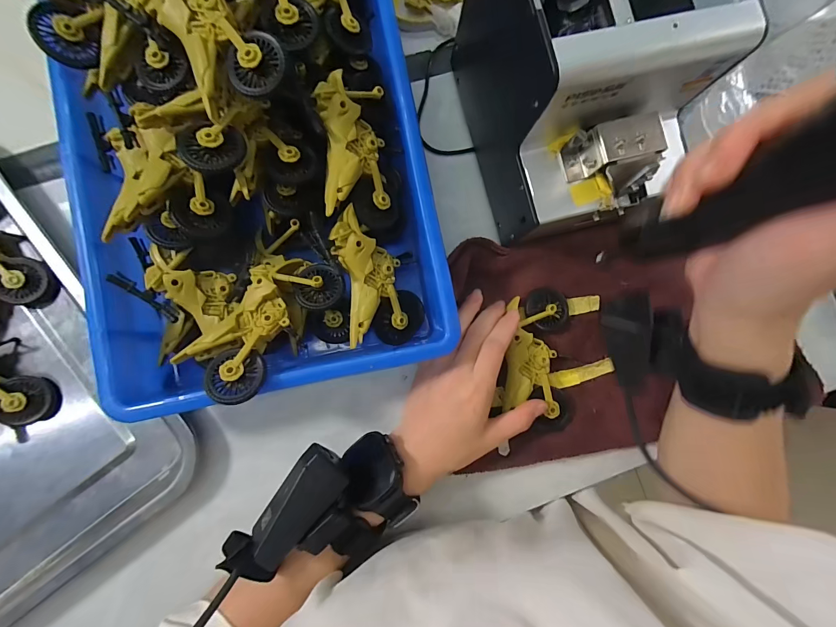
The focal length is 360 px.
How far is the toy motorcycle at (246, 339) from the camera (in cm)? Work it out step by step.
Opposite edges: (321, 275), (209, 397)
Physical span ≈ 11.9 cm
Apparent span = √((321 − 209)² + (397 − 275)²) = 166 px
Distance from the camera = focal length × physical span ÷ apparent span = 360 × 11.9 ÷ 166 = 25.8 cm
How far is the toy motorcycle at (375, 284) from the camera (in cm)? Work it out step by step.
Opposite edges: (350, 203), (355, 348)
Physical span ≈ 11.6 cm
Apparent span = √((355 − 350)² + (348 − 203)²) = 145 px
Distance from the camera = focal length × physical span ÷ apparent span = 360 × 11.6 ÷ 145 = 28.8 cm
